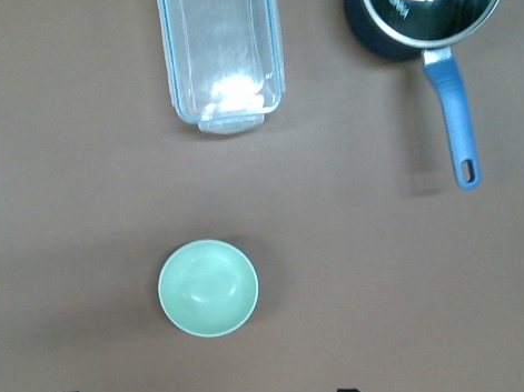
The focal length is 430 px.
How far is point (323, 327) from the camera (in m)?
0.638
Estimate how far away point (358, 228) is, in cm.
61.7
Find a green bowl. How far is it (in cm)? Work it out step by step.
Pixel: (207, 279)
Edges: (158, 288), (257, 288)
Apparent size = 257 - 158 = 99 px
True size ≈ 13.8 cm
Depth = focal length * true size / apparent size = 430 * 13.8 / 99 = 59.9 cm
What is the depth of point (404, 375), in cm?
65.1
